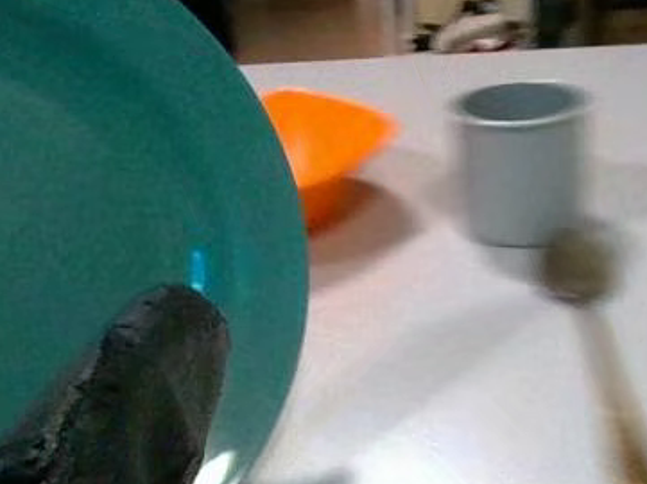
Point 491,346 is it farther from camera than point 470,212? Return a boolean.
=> False
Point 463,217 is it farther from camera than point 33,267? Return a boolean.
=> True
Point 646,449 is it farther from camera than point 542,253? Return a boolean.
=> False
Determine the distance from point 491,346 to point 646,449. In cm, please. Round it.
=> Approx. 9 cm.
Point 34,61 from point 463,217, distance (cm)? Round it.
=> Approx. 29 cm.
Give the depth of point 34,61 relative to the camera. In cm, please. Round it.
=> Approx. 23 cm.
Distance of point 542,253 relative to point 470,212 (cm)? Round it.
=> Approx. 5 cm.
